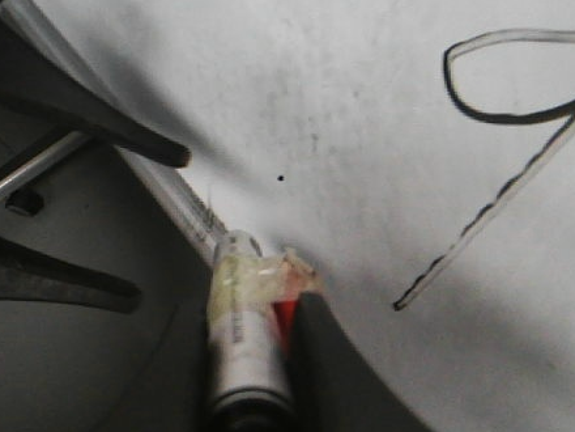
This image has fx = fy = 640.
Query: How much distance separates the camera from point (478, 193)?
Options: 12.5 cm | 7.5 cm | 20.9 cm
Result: 20.9 cm
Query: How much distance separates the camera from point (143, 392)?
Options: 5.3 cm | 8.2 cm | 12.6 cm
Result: 8.2 cm
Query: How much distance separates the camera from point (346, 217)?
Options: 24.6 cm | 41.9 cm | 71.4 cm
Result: 24.6 cm
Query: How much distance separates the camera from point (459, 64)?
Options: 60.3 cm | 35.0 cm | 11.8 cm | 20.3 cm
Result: 20.3 cm
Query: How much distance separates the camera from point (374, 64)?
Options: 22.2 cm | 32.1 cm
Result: 22.2 cm
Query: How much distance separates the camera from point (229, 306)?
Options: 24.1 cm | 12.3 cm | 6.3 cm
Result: 12.3 cm
